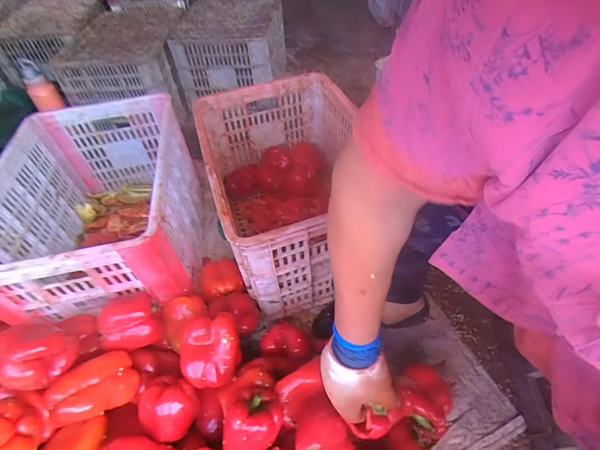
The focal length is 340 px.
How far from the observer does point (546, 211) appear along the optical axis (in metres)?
0.207

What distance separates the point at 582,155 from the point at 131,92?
4.050 ft

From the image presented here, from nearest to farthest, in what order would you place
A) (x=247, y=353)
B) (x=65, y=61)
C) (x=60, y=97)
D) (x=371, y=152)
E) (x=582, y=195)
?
(x=582, y=195) < (x=371, y=152) < (x=247, y=353) < (x=65, y=61) < (x=60, y=97)

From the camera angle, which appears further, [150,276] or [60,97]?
[60,97]

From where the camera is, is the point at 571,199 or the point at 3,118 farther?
the point at 3,118

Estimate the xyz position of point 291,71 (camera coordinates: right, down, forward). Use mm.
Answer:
(-41, -718, 1609)

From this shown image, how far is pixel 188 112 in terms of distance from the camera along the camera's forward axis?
49.62 inches

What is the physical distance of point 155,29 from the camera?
111.6 centimetres

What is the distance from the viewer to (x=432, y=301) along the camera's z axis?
0.770m

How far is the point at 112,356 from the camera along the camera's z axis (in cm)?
56.1

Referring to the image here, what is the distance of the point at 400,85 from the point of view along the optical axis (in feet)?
0.779

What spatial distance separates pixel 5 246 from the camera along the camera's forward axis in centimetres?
67.8

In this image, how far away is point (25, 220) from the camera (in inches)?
29.26

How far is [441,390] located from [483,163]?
0.492 meters

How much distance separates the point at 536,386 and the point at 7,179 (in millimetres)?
1096

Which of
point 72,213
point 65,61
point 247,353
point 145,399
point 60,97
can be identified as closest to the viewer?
point 145,399

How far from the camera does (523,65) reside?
161mm

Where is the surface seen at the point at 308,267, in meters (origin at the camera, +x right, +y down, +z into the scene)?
(0.016, 0.082, 0.659)

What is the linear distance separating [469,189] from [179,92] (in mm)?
1178

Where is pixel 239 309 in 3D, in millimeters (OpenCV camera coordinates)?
(-119, 166, 676)

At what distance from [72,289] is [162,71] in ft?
2.682

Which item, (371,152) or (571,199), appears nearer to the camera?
(571,199)

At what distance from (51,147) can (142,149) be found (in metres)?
0.209
